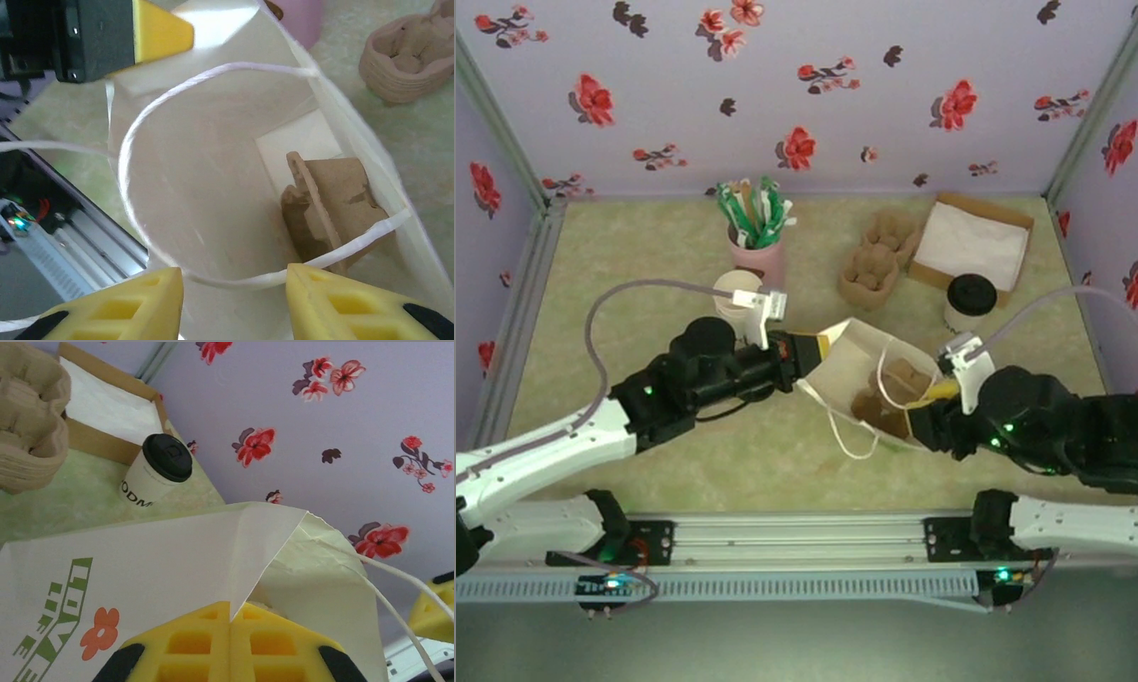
lateral correction for the pulp carrier located at <333, 205>:
0.069m to the right
the pulp carrier located at <333, 205> distance from lens:
0.186m
